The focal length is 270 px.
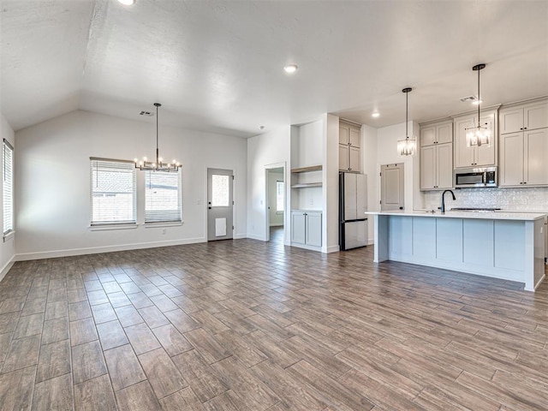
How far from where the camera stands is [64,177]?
18.9ft

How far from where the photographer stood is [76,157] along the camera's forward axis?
591cm

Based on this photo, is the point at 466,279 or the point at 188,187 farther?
the point at 188,187

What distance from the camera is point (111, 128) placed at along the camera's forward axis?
20.8 ft

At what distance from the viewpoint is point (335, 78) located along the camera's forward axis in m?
4.26

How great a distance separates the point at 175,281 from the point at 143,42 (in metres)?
3.21

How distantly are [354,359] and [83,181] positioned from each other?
21.2 ft

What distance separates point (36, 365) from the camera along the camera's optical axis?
2.01 metres

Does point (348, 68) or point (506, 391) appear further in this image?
point (348, 68)

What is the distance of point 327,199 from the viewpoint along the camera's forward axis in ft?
20.2

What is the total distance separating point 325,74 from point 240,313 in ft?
11.8

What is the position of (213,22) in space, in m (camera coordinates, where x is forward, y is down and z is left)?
(2.88, -1.96, 0.65)

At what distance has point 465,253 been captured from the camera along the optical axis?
4.36 meters

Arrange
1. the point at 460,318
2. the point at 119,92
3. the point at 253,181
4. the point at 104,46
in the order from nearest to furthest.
the point at 460,318 → the point at 104,46 → the point at 119,92 → the point at 253,181

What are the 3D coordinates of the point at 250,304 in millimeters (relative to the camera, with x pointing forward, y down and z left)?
(3164, 1162, 277)

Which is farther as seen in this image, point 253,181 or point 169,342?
point 253,181

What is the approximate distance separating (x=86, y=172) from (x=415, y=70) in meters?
6.73

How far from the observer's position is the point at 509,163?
5.56 m

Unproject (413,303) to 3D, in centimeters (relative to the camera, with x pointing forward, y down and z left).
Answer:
(315, 115, -164)

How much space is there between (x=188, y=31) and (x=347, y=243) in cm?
521

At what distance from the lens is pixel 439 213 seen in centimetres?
446

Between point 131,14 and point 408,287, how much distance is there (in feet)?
15.2

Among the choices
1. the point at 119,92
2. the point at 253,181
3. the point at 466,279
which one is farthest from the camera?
the point at 253,181
